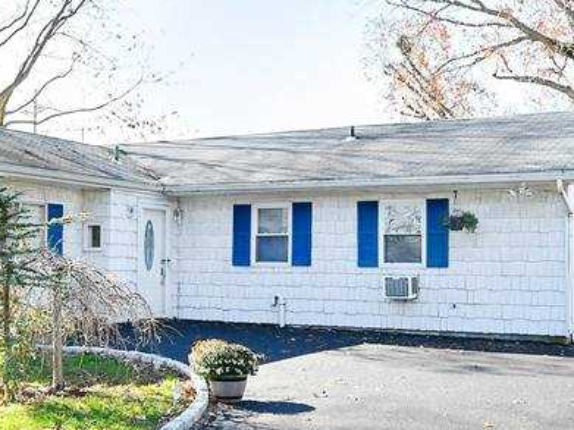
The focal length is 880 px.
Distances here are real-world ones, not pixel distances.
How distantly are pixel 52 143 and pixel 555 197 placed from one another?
423 inches

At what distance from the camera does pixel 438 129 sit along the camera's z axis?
2007 centimetres

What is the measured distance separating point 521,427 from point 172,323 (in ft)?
34.5

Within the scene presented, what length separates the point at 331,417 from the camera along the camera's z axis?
8901mm

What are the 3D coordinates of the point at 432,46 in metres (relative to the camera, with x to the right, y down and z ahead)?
(4.81, -5.65, 30.83)

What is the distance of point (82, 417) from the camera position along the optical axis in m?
8.25

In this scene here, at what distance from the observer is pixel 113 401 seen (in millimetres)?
9107

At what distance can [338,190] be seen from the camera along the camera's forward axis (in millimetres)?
17133

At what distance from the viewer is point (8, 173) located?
45.4ft

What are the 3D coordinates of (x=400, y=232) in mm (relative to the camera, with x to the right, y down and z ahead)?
(2092, 352, 16981)

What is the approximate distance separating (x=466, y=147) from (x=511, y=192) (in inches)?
82.1

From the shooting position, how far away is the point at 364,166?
17.5 metres

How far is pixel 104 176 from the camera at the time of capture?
54.1 feet

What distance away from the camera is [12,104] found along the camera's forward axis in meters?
30.0

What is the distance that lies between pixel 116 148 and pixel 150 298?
5.07 meters

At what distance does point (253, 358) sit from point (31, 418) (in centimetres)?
271

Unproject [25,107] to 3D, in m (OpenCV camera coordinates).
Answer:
(-9.06, -3.70, 30.10)
